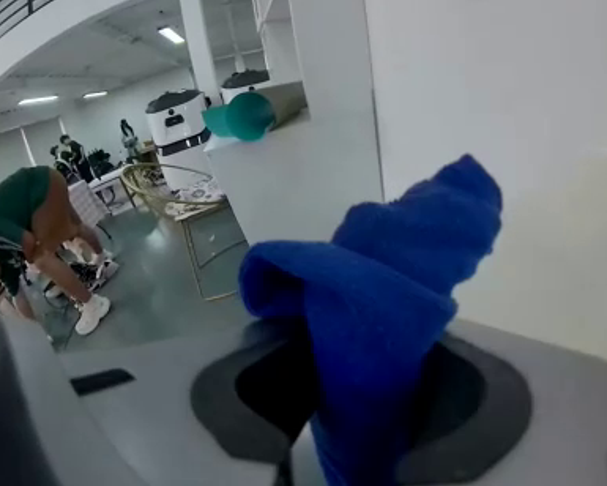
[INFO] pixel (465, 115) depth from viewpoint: 38.6cm
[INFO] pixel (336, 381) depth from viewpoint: 8.4cm
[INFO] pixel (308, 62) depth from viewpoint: 61.6cm
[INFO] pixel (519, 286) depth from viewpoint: 41.8cm
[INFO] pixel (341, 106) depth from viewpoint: 72.1cm
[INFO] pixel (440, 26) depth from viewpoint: 32.2cm
